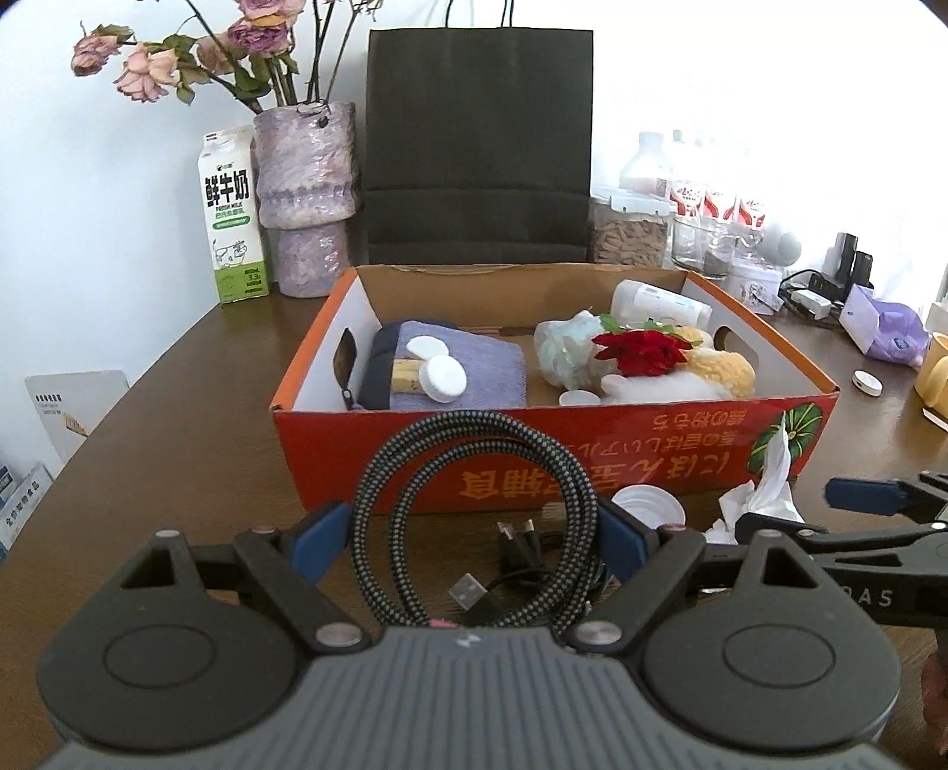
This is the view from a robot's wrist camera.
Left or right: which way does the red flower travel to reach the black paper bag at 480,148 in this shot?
Left.

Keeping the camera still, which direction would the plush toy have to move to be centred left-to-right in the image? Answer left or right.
Left.

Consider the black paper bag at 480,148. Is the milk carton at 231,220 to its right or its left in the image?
Left.

